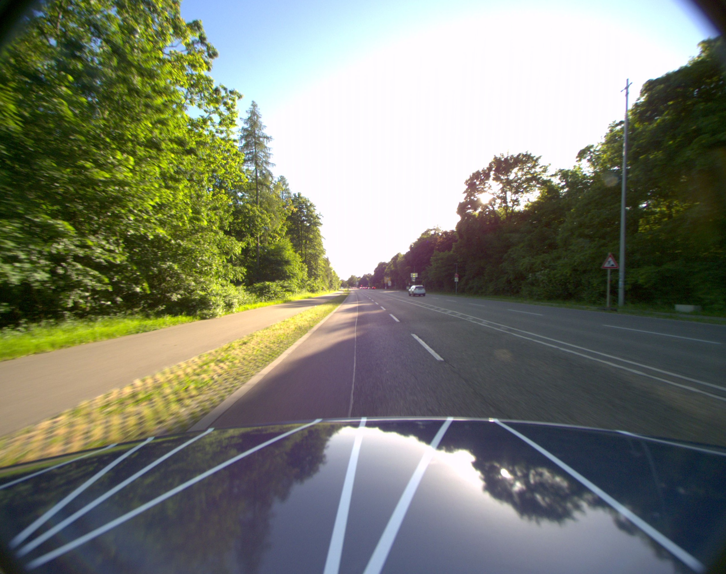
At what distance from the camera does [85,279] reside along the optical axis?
796 cm

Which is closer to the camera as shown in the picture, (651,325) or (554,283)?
(651,325)

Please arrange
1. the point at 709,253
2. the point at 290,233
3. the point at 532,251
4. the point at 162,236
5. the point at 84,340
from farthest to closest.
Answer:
1. the point at 290,233
2. the point at 532,251
3. the point at 709,253
4. the point at 162,236
5. the point at 84,340

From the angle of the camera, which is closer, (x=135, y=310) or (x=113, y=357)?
(x=113, y=357)

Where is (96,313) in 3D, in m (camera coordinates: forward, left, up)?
(9.64, 10.14, -0.88)

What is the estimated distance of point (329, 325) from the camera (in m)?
11.4

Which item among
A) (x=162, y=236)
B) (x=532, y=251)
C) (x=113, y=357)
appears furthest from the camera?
(x=532, y=251)

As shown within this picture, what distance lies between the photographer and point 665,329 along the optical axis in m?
8.49

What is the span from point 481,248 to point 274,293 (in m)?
28.0

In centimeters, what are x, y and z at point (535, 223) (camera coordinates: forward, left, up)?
(3265, -2188, 850)

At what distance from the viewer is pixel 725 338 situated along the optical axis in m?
7.09

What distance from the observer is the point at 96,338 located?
7716 millimetres

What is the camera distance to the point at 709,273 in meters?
13.3

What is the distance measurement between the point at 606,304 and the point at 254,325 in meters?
21.7

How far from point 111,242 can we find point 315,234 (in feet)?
134

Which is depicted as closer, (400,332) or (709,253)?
(400,332)

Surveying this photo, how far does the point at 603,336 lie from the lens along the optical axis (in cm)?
786

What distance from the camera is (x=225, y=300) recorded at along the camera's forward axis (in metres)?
15.5

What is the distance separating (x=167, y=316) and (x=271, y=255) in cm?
1988

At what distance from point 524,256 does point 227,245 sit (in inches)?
1053

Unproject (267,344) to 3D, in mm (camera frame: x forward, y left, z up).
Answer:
(7699, 2928, -1638)

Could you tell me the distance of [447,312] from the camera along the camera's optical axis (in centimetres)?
1534

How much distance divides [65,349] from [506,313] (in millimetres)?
17717
